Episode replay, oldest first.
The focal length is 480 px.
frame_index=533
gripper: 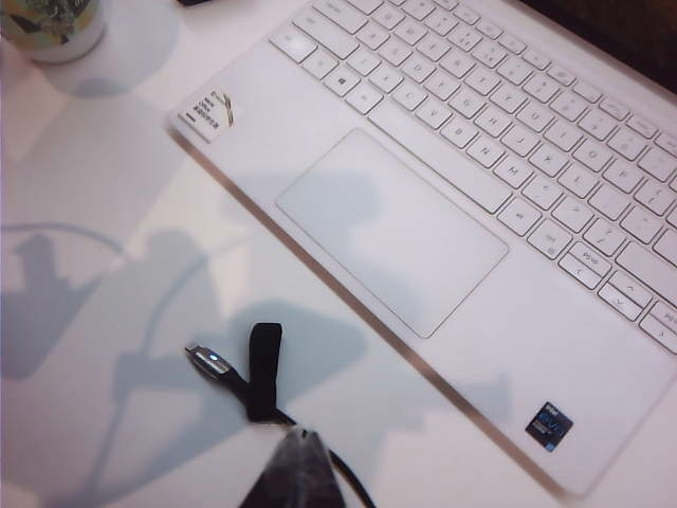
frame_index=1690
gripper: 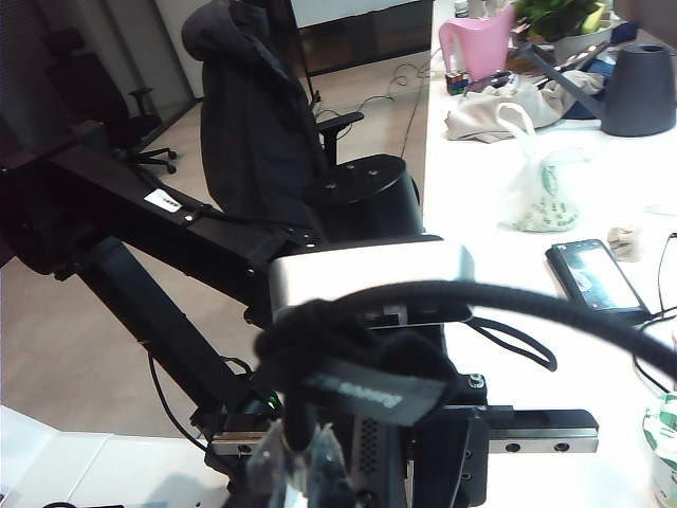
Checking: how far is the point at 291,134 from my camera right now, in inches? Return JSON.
{"result_in": 59.3}
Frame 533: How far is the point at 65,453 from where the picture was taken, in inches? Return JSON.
{"result_in": 9.4}
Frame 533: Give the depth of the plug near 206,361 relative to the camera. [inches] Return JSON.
{"result_in": 9.5}
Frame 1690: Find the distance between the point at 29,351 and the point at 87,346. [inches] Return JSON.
{"result_in": 13.4}
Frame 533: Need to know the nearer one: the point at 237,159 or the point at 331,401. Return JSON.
{"result": "point at 331,401"}
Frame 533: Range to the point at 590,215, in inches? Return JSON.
{"result_in": 9.9}
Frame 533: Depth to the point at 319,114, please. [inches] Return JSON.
{"result_in": 11.3}
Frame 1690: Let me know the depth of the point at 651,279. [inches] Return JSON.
{"result_in": 27.1}
